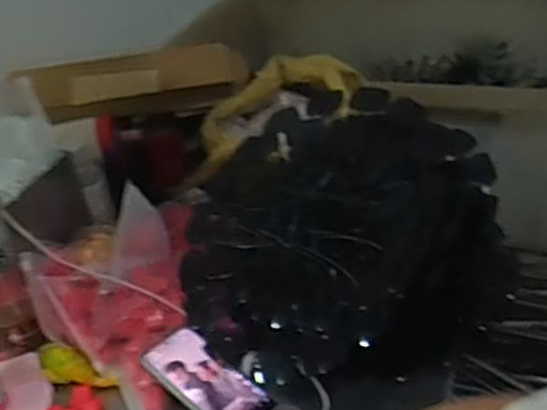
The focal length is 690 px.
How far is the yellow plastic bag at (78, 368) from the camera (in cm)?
85.9
